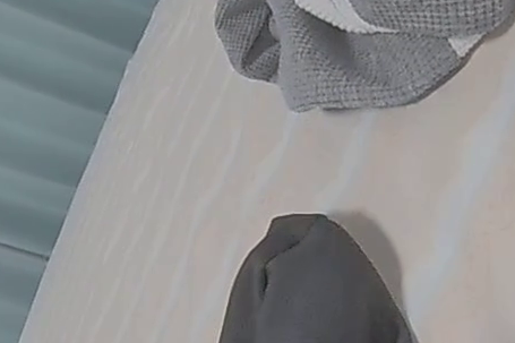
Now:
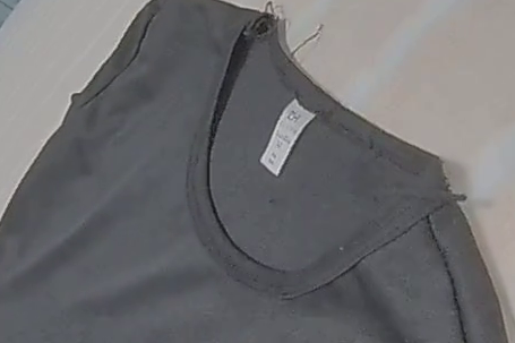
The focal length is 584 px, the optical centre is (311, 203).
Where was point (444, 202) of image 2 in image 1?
out of view
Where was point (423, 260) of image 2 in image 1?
out of view
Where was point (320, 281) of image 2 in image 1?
out of view
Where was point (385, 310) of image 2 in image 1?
out of view
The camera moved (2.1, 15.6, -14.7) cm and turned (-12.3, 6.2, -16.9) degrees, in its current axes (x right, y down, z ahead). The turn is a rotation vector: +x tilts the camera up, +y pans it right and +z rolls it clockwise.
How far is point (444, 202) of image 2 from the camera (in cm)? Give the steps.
Match in image 1: out of view, so can't triangulate
Depth ~ 17.8 cm
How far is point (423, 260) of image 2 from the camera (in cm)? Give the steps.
Match in image 1: out of view, so can't triangulate
Depth ~ 17.5 cm
